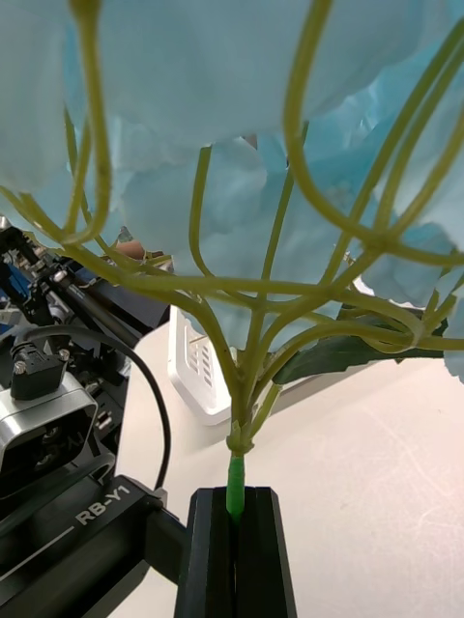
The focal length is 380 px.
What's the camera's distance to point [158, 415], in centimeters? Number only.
71.1
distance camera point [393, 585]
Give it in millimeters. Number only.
336
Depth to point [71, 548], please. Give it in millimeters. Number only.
168
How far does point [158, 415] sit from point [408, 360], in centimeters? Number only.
44.4
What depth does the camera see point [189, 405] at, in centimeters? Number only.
57.0
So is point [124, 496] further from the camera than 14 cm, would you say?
Yes.
